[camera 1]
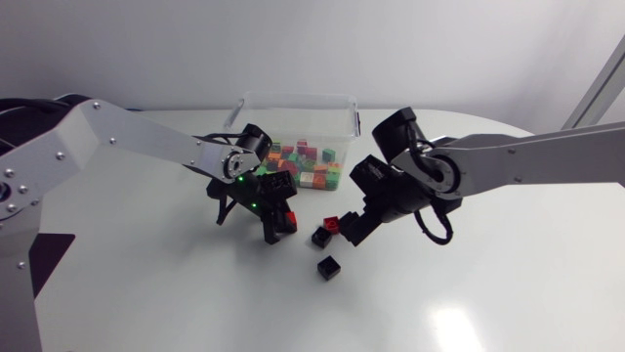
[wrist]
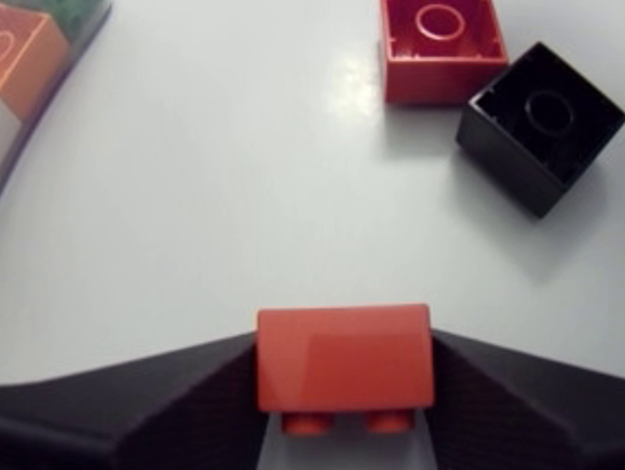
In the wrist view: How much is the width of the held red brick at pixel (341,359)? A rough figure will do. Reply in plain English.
To grasp the held red brick at pixel (341,359), the gripper must open about 2 cm.

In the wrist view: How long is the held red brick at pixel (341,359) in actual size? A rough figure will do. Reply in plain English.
At its longest, the held red brick at pixel (341,359) measures roughly 3 cm.

